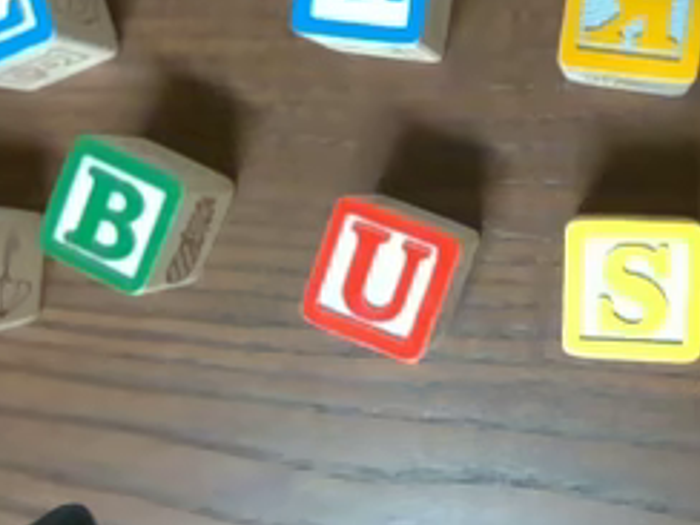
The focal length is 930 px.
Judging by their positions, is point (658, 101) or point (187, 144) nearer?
point (658, 101)

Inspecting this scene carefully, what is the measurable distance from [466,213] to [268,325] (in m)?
0.06

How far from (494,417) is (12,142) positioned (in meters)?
0.15

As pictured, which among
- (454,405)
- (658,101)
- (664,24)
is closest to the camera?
(664,24)

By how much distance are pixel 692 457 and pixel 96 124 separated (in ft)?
0.58

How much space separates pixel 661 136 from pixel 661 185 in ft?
0.04

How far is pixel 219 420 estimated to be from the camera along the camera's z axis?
0.26m

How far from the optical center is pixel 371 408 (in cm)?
24.5

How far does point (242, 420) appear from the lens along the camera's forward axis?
10.05 inches

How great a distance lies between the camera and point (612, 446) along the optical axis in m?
0.23

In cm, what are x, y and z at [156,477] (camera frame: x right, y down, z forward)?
(-5.1, 5.8, 26.4)

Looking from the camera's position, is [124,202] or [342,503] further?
[342,503]

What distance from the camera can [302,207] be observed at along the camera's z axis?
0.805 feet

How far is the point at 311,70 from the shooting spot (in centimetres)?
24.2

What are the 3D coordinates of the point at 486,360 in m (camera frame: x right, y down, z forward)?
(0.035, 0.025, 0.235)

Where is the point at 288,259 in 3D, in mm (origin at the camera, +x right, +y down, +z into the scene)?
(-15, -1, 248)

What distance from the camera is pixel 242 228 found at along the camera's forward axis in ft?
0.82

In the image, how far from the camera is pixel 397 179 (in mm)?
238

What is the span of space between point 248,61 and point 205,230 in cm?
4.5

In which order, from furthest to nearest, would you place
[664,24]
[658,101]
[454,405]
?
[454,405], [658,101], [664,24]

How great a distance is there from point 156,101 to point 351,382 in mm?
91

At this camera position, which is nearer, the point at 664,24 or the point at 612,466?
the point at 664,24

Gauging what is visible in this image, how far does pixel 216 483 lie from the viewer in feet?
0.85
